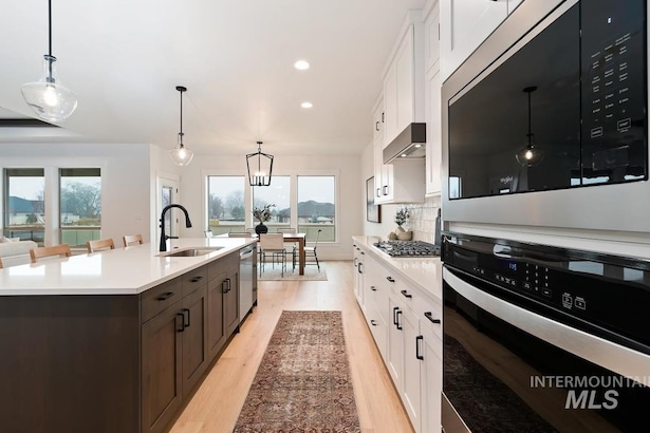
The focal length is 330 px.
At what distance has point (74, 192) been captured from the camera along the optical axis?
707 cm

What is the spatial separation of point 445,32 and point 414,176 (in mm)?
2145

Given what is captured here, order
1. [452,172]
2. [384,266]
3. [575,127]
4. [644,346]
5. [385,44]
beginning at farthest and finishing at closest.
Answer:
[385,44] → [384,266] → [452,172] → [575,127] → [644,346]

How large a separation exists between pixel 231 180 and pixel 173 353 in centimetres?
695

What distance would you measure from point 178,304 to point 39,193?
7.35 meters

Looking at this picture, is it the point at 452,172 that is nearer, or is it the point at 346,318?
the point at 452,172

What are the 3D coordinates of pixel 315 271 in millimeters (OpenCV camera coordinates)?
(-192, 1117, 6703)

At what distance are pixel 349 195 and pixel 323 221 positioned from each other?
3.00 feet

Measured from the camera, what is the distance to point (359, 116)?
195 inches

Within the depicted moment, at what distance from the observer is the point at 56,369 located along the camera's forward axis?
56.3 inches

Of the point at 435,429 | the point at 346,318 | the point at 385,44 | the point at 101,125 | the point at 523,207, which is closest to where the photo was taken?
the point at 523,207

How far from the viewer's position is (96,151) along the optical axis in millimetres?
6998

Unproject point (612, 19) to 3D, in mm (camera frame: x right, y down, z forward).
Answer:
(390, -268, 453)

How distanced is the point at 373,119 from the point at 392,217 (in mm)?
1503

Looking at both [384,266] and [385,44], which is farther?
[385,44]

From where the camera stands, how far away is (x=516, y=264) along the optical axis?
2.16 feet

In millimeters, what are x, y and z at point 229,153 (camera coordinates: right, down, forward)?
(-2318, -1532, 8076)

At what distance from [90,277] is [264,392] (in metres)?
1.29

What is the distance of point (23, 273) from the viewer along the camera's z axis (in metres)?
1.74

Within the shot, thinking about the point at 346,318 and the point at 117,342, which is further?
the point at 346,318

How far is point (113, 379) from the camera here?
144cm

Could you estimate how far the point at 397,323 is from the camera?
1914 millimetres

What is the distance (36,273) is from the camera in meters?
1.74
